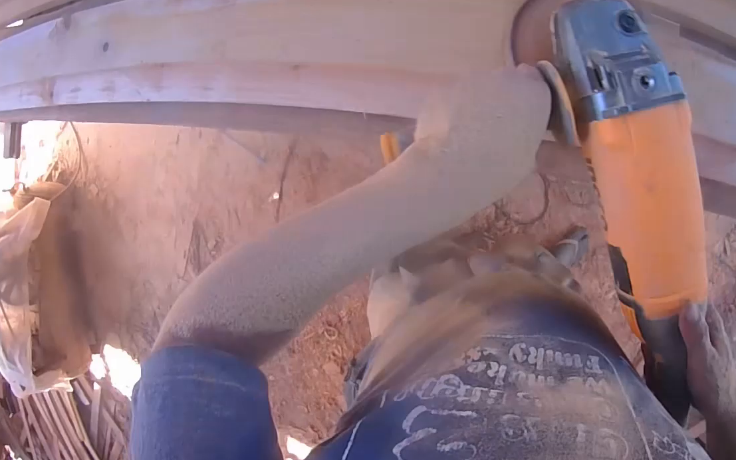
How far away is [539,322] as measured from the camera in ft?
1.040

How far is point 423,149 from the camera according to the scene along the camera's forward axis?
249 millimetres

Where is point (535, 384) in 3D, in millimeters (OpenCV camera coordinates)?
(110, 105, 244)

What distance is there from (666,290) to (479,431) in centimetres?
19.3

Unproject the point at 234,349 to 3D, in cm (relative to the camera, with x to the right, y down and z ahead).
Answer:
(-9.2, 7.8, 25.6)

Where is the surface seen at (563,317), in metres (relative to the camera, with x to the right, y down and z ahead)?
(0.174, 0.080, 0.331)

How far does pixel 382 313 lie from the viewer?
522 millimetres

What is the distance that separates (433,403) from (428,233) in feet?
0.327

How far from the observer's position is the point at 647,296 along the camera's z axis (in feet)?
0.866

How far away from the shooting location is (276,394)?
59.05 inches

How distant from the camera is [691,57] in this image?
1.025 ft

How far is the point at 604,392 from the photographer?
0.231 m

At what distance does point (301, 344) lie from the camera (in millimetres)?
1444

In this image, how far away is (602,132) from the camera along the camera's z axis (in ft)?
0.806
